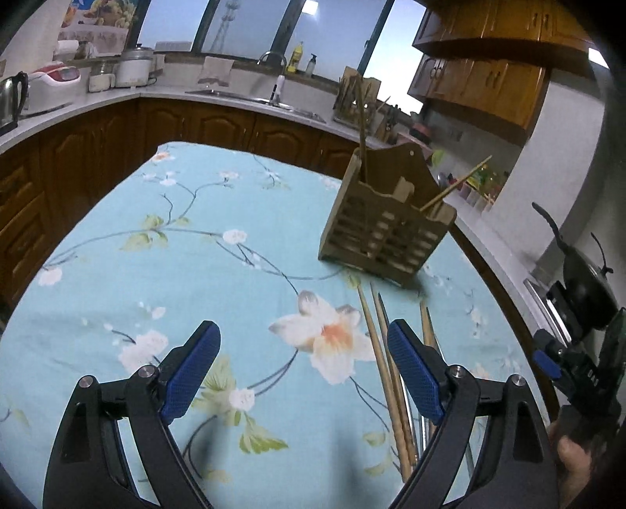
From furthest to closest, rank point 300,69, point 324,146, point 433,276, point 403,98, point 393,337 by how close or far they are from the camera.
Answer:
point 403,98 > point 300,69 > point 324,146 > point 433,276 > point 393,337

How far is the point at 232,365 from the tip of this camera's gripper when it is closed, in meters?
0.09

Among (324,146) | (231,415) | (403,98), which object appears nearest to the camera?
(231,415)

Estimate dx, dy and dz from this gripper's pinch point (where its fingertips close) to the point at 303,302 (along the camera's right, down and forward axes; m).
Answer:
(0.002, 0.014, 0.126)

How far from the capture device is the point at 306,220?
0.39 meters

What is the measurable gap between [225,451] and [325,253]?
25.7 centimetres

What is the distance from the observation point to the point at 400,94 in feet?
5.09

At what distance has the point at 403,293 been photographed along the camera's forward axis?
0.33 m

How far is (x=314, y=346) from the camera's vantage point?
0.713ft

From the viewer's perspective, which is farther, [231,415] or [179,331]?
[179,331]

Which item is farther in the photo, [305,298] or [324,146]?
[324,146]

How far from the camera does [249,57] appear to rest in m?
1.33

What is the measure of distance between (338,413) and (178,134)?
140.7 cm

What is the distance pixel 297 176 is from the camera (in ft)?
1.73

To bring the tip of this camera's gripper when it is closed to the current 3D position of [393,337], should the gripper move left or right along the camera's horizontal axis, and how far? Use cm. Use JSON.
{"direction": "right", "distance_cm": 4.6}

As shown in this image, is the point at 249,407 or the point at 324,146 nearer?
the point at 249,407

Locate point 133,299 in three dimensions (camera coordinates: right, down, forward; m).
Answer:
(-0.156, 0.039, 0.183)

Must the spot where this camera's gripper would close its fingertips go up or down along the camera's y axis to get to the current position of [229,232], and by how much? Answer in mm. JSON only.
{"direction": "up", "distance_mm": 66}

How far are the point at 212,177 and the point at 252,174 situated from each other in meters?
0.09

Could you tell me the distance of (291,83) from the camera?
1.38 metres

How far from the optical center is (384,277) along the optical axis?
337 mm

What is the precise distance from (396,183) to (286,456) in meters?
0.34

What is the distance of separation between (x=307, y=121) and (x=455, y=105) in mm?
918

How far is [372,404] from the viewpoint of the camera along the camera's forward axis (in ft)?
0.60

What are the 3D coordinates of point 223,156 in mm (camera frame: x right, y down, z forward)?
(-176, -227, 492)

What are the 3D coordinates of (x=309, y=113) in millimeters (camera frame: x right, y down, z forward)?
(57, -980, 1441)

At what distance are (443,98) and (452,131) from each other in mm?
362
